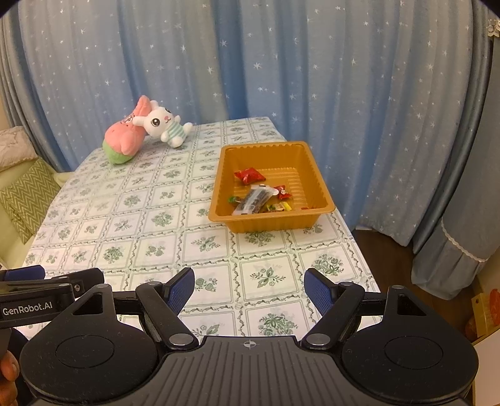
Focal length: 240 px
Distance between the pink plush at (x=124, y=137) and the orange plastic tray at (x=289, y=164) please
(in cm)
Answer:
They're about 51 centimeters apart.
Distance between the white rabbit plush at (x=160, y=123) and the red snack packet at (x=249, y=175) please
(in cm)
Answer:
They're about 38 centimeters apart.
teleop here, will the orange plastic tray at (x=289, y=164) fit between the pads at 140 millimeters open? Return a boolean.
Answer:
False
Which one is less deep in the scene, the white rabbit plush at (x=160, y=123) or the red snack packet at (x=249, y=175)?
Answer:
The red snack packet is in front.
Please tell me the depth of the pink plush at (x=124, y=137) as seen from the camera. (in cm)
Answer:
I'd say 63 centimeters.
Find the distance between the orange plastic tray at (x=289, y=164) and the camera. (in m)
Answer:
0.58 meters.
